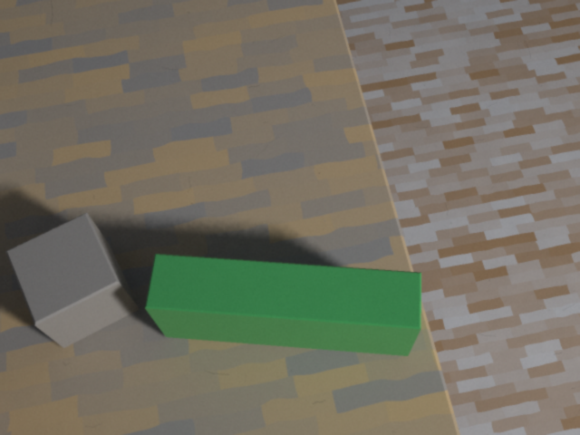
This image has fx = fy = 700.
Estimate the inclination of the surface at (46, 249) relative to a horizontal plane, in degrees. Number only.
0
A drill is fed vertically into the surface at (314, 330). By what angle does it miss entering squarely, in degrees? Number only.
90
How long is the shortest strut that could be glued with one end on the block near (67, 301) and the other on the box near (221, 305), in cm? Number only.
1.7
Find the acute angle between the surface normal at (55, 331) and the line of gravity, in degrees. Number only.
90
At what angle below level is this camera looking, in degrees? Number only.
65
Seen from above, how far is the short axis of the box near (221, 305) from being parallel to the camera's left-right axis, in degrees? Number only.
81
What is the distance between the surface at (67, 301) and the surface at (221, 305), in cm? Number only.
7.9
